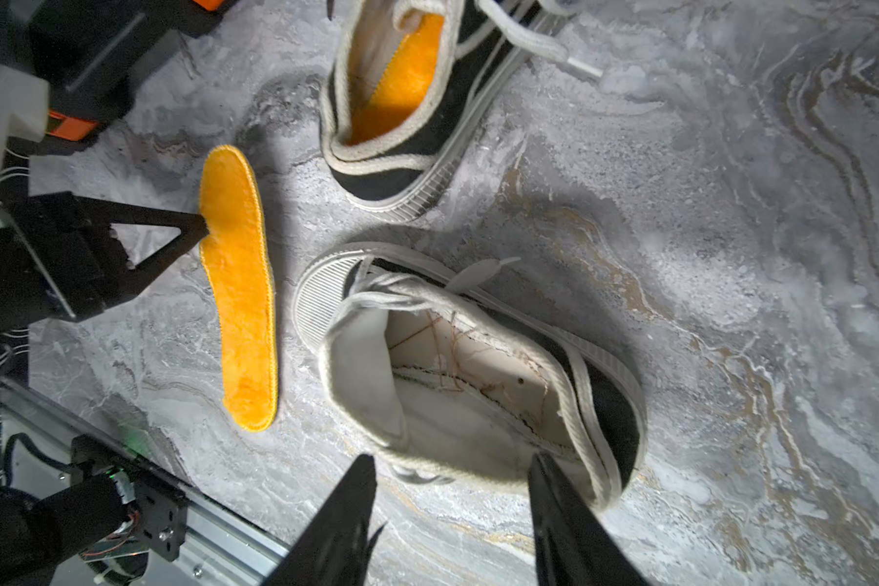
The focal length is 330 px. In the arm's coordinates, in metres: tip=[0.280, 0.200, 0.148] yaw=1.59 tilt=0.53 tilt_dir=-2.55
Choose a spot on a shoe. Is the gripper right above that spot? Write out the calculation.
Shoe: pixel (467, 387)
Going straight down, the gripper lands at: (513, 367)
Error right in the picture: about -0.030 m
Error up in the picture: about -0.013 m
Picture right, in the arm's axes = (cos(yaw), sin(yaw)) = (cos(1.59), sin(1.59)) = (-0.019, 1.000)
Picture up, in the arm's axes = (-sin(yaw), cos(yaw)) = (-1.000, -0.019)
Move = error right * picture right + error up * picture up = -0.030 * (-0.019, 1.000) + (-0.013) * (-1.000, -0.019) = (0.014, -0.030) m
Target = tip + move = (0.280, 0.200) + (0.014, -0.030) = (0.294, 0.170) m
Length of the move = sqrt(0.014^2 + (-0.030)^2) = 0.033 m
Lined up (within 0.02 m)? 0.033 >= 0.02, so no
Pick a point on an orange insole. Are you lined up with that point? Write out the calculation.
Orange insole: pixel (236, 263)
Going straight down, the gripper lands at: (513, 367)
Error right in the picture: about -0.247 m
Error up in the picture: about 0.064 m
Picture right, in the arm's axes = (cos(yaw), sin(yaw)) = (cos(1.59), sin(1.59)) = (-0.019, 1.000)
Picture up, in the arm's axes = (-sin(yaw), cos(yaw)) = (-1.000, -0.019)
Move = error right * picture right + error up * picture up = -0.247 * (-0.019, 1.000) + 0.064 * (-1.000, -0.019) = (-0.059, -0.248) m
Target = tip + move = (0.280, 0.200) + (-0.059, -0.248) = (0.221, -0.048) m
Length of the move = sqrt((-0.059)^2 + (-0.248)^2) = 0.255 m
Lined up (within 0.02 m)? 0.255 >= 0.02, so no
